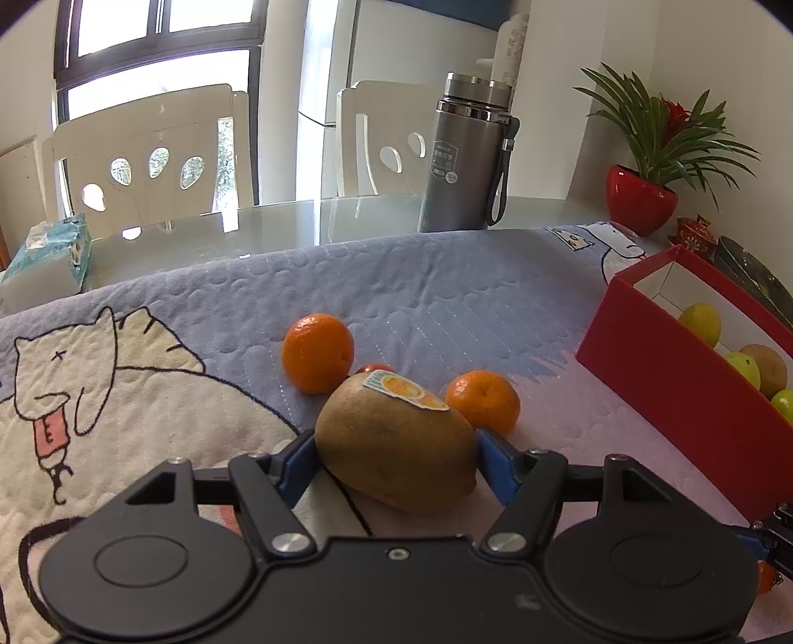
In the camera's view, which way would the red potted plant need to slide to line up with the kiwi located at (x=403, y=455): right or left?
left
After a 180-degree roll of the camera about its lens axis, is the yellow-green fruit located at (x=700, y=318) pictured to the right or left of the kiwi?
left
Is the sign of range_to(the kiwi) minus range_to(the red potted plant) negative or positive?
negative
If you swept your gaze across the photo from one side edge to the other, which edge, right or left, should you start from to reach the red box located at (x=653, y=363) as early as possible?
right
